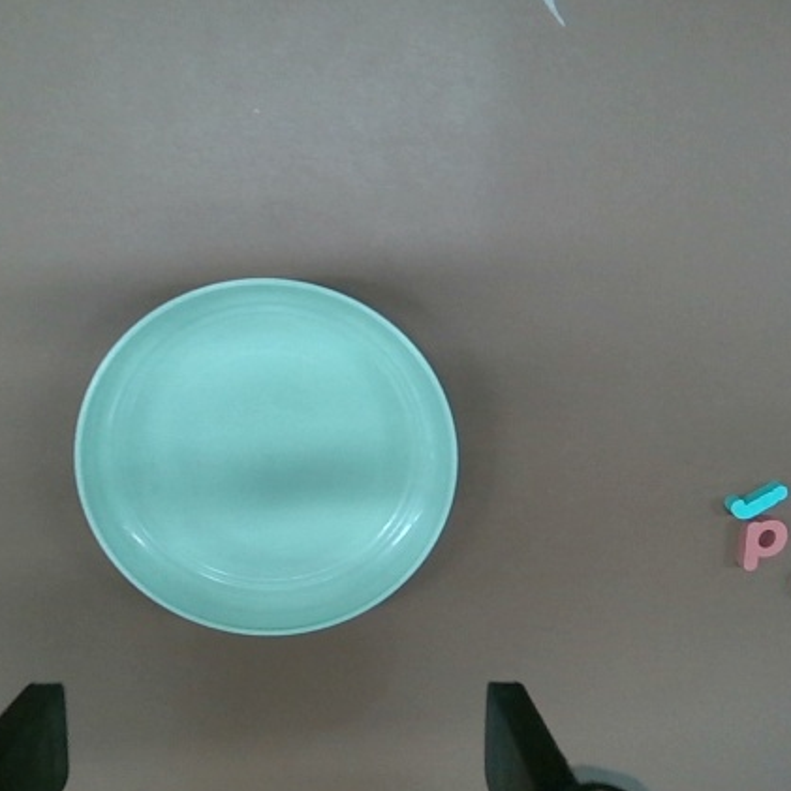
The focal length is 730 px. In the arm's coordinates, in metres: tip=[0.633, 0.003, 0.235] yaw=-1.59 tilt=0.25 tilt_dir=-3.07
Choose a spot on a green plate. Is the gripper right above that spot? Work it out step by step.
Green plate: at (265, 434)
Going straight down, the gripper lands at: (292, 396)
Offset right in the image ≈ -0.015 m
Offset up in the image ≈ -0.021 m
Image right, in the arm's axes = (cos(yaw), sin(yaw)) = (cos(-1.59), sin(-1.59)) = (-0.019, -1.000)
Image up, in the arm's axes = (-sin(yaw), cos(yaw)) = (1.000, -0.019)
Move = offset right · image right + offset up · image up = -0.015 · (-0.019, -1.000) + (-0.021) · (1.000, -0.019) = (-0.021, 0.015) m
New position = tip + move = (0.633, 0.003) + (-0.021, 0.015) = (0.612, 0.018) m
Distance to move = √((-0.021)² + 0.015²) = 0.026 m
Lined up (within 0.02 m)? 0.026 ≥ 0.02, so no
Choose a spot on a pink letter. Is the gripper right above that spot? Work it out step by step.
Pink letter: at (761, 540)
Going straight down, the gripper lands at: (292, 396)
Offset right in the image ≈ 0.274 m
Offset up in the image ≈ -0.097 m
Image right, in the arm's axes = (cos(yaw), sin(yaw)) = (cos(-1.59), sin(-1.59)) = (-0.019, -1.000)
Image up, in the arm's axes = (-sin(yaw), cos(yaw)) = (1.000, -0.019)
Move = offset right · image right + offset up · image up = 0.274 · (-0.019, -1.000) + (-0.097) · (1.000, -0.019) = (-0.102, -0.272) m
New position = tip + move = (0.633, 0.003) + (-0.102, -0.272) = (0.531, -0.269) m
Distance to move = √((-0.102)² + (-0.272)²) = 0.290 m
Lined up (within 0.02 m)? 0.290 ≥ 0.02, so no
